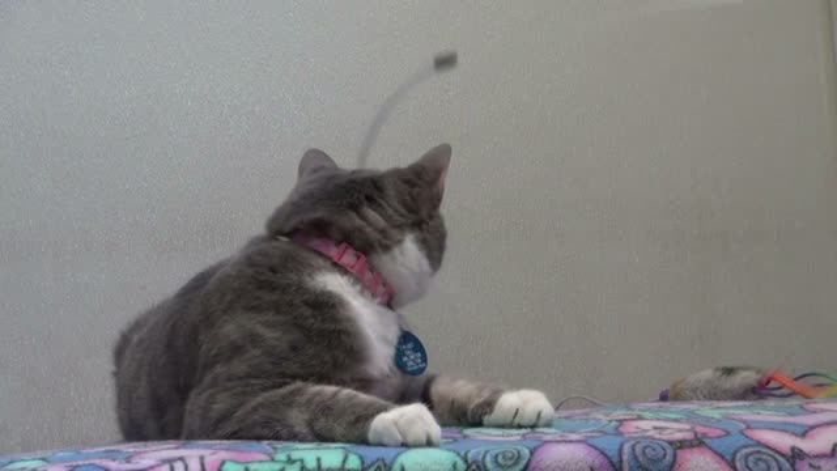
Q1. what is distance of the cat at pixel (310, 329) to the camera
Answer in metres. Answer in a sentence.
A1. Along the camera's viewing axis, the cat at pixel (310, 329) is 0.734 meters out.

Q2. Let's figure out how wide the cat at pixel (310, 329) is. Answer in metres. Answer in a sentence.
A2. Measured across, the cat at pixel (310, 329) comes to 0.148 meters.

